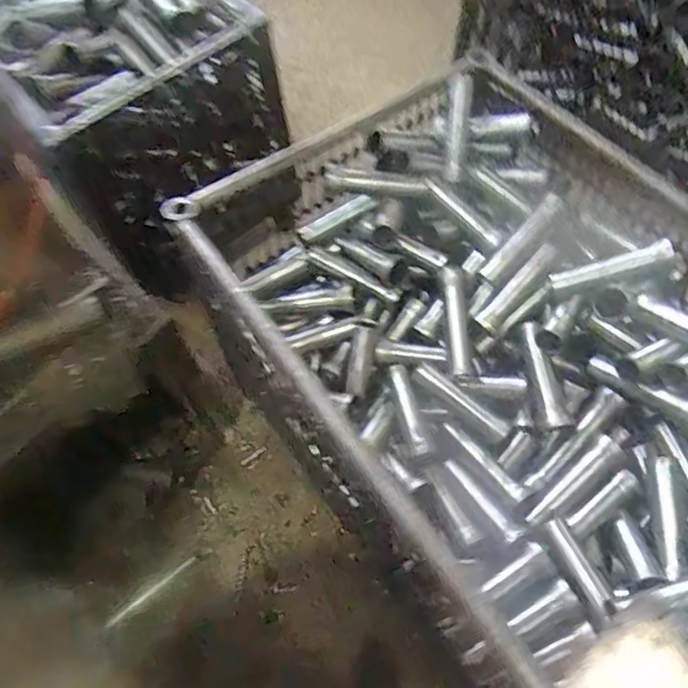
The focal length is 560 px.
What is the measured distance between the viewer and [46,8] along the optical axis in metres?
1.105

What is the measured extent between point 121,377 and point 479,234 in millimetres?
676

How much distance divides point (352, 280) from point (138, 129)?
516 mm

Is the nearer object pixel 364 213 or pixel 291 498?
pixel 364 213

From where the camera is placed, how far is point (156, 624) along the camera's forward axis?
4.067 ft

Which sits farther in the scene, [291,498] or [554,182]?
[291,498]

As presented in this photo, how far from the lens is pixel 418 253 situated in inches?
40.41

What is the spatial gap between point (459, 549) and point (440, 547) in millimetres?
31

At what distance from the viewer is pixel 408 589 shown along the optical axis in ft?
4.077

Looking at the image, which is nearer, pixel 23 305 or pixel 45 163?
pixel 23 305

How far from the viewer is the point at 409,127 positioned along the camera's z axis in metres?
1.087

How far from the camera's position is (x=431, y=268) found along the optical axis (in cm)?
103.1

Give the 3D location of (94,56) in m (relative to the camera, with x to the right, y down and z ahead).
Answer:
(-0.482, -0.557, 1.084)

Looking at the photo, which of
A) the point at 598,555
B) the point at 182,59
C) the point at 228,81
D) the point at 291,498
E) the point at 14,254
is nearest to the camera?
the point at 14,254

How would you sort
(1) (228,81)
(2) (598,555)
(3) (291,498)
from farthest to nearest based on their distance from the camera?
(3) (291,498)
(1) (228,81)
(2) (598,555)

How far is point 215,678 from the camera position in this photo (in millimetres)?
1210

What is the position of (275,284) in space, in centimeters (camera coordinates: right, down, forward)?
(-13.0, -11.1, 105.7)

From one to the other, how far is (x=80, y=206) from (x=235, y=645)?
993mm

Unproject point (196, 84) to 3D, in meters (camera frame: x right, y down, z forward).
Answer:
(-0.297, -0.519, 1.123)

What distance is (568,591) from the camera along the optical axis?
79.8 cm

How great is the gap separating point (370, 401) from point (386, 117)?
20.74 inches

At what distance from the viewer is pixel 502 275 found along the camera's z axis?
40.05 inches

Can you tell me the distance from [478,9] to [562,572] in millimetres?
1603
